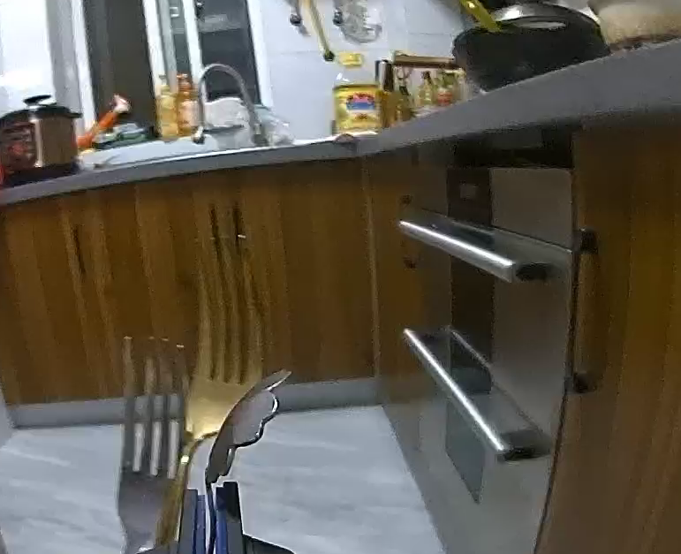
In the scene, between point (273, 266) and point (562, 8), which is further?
point (273, 266)

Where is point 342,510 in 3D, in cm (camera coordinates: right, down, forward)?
(1.8, 51.0, 113.3)

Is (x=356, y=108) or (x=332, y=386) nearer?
(x=332, y=386)

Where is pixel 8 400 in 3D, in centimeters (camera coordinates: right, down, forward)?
(-106.0, 37.7, 148.4)

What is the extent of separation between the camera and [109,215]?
142.8cm

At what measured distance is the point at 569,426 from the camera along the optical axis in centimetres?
50.8

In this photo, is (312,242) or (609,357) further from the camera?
(312,242)

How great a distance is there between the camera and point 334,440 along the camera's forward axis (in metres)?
1.449

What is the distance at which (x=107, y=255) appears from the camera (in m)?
1.447

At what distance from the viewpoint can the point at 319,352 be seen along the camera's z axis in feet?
5.232

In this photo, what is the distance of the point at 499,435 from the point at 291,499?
69.5 centimetres

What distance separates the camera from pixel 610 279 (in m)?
0.435

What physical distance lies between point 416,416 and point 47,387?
1.127 meters

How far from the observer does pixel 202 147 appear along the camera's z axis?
5.956ft

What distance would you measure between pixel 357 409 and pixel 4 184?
1300mm

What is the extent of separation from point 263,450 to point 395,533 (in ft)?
1.611

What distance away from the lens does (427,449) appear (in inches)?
42.61

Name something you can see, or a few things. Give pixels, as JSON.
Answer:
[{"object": "gold fork", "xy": [212, 372]}, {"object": "grey fork", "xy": [150, 443]}, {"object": "thin metal utensil", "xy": [244, 419]}]
